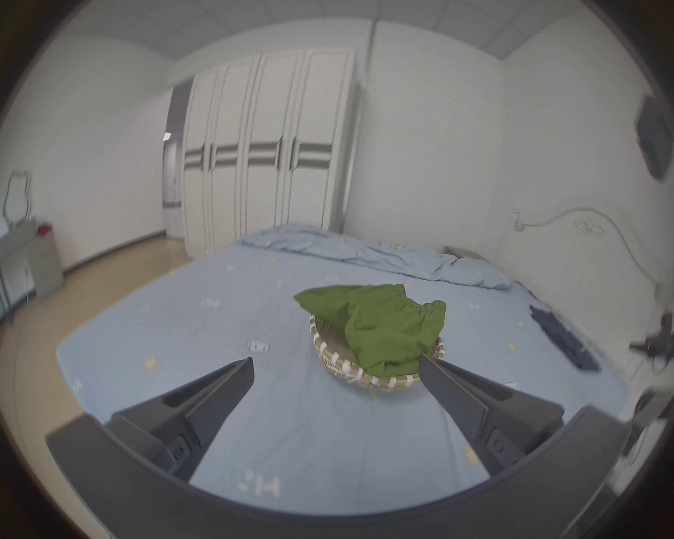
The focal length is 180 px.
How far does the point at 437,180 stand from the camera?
156.9 centimetres

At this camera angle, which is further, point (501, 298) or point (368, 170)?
point (368, 170)

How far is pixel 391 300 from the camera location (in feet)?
1.386

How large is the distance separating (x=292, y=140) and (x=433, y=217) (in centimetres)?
148.5

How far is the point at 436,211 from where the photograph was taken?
1680 millimetres

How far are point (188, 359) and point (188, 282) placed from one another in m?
0.356

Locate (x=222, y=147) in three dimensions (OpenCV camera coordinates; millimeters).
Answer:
(-996, -1065, 1238)

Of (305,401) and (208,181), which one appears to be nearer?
(305,401)

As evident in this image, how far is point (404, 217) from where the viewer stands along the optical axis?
175.3 centimetres

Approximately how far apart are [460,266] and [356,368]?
98.4cm

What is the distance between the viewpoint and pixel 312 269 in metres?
0.773

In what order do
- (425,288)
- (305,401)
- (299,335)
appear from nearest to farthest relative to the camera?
(305,401) < (299,335) < (425,288)

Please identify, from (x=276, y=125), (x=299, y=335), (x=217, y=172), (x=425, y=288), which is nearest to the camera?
(x=299, y=335)

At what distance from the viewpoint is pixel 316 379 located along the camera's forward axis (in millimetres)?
307

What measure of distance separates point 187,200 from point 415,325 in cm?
217.0

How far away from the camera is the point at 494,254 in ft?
4.510

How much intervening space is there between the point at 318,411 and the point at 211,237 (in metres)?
1.888

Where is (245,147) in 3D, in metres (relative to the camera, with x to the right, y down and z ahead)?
(-0.746, -1.001, 1.228)

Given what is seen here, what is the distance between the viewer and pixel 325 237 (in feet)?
3.377

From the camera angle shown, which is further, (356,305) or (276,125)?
(276,125)

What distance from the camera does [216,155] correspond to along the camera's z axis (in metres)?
1.271

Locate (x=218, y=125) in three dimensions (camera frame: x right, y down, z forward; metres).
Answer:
(-1.037, -1.274, 1.158)

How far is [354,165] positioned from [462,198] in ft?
3.815
